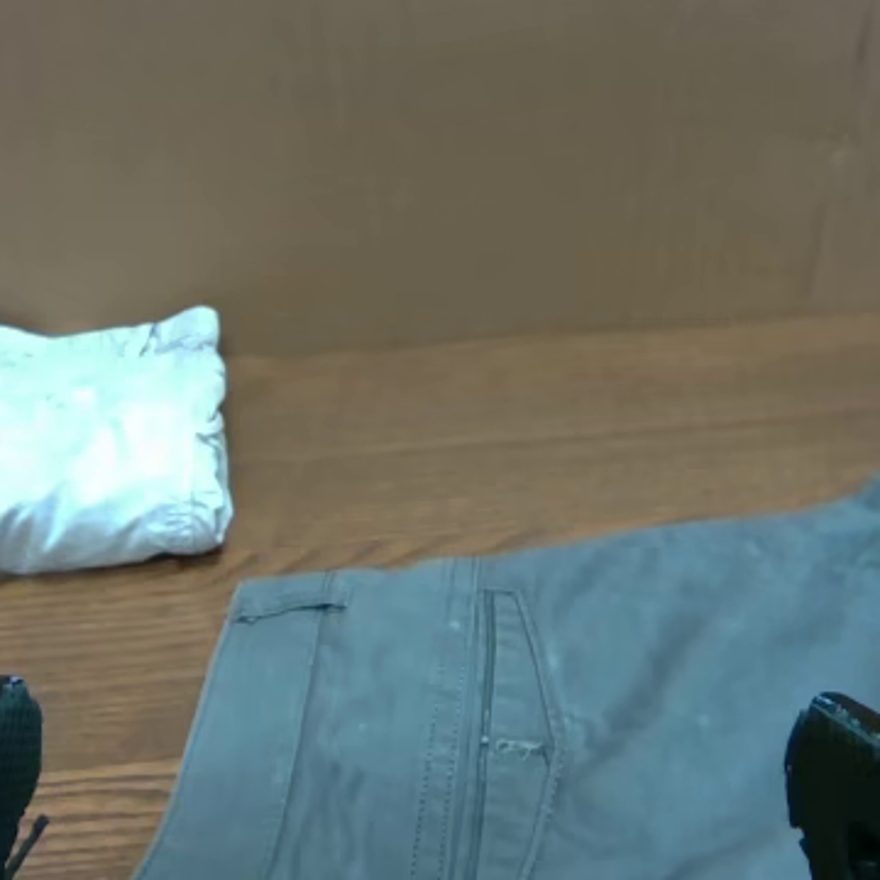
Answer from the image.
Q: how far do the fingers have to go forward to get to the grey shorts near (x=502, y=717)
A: Roughly 15.8 cm.
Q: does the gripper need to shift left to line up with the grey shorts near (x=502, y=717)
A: No
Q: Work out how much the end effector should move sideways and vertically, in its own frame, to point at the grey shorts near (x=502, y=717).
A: 3.2 cm to the right, 15.8 cm down.
